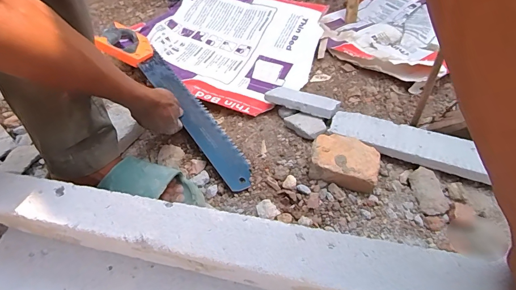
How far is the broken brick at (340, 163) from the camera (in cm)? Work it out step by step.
Edges: (311, 152), (379, 169)
Physical span ≈ 11.6 cm
Span in pixels = √((379 − 311)² + (169 − 152)²) = 70 px
Focal length ≈ 330 px
Distance from the camera = focal length × physical span ÷ span in pixels = 330 × 11.6 ÷ 70 = 54.7 cm
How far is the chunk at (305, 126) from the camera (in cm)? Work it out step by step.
Edges: (283, 119), (325, 131)
Physical span ≈ 8.4 cm
Span in pixels = √((325 − 283)² + (131 − 119)²) = 44 px
Distance from the camera = focal length × physical span ÷ span in pixels = 330 × 8.4 ÷ 44 = 63.0 cm
